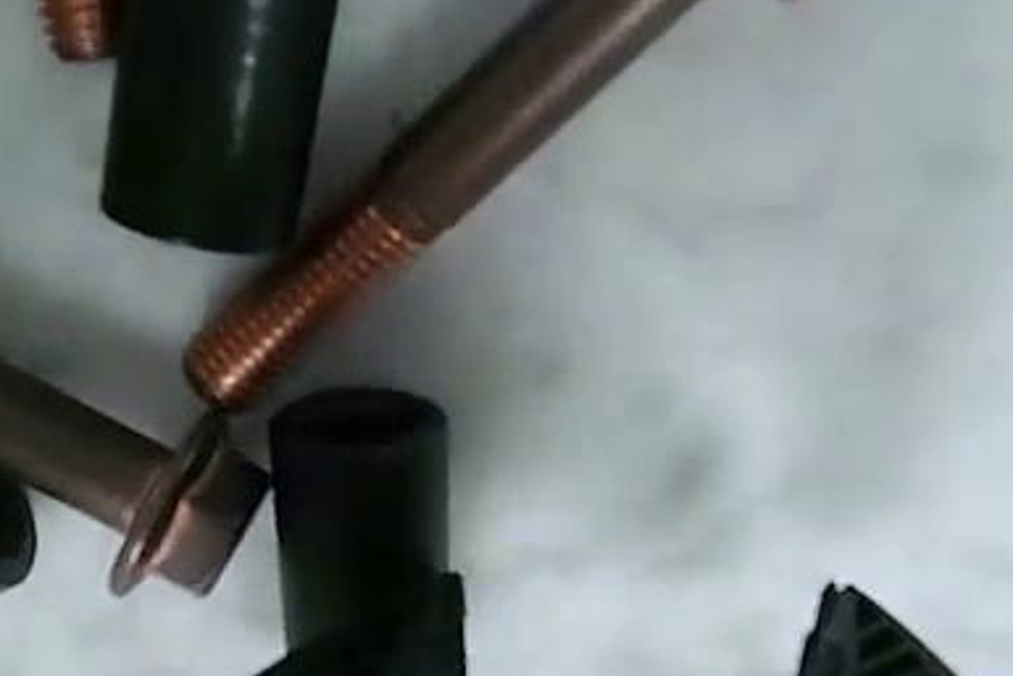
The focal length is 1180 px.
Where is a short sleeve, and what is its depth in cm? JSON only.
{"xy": [361, 503], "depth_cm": 11.4}
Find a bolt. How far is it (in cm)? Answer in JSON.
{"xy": [524, 77], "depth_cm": 10.3}
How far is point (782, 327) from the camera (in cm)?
12.3
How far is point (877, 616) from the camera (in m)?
0.115
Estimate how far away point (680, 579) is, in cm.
13.4
